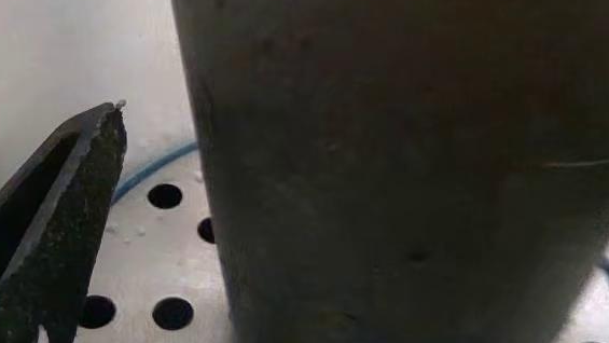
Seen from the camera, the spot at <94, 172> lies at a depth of 4.7 inches.
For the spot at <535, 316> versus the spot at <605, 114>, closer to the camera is the spot at <605, 114>.
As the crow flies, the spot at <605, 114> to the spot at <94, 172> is 3.1 inches.
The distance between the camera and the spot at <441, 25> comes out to 2.8 inches.
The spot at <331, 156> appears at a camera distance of 3.5 inches.
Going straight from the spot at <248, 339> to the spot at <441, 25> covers 3.3 inches.
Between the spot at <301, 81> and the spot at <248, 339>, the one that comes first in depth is the spot at <301, 81>.
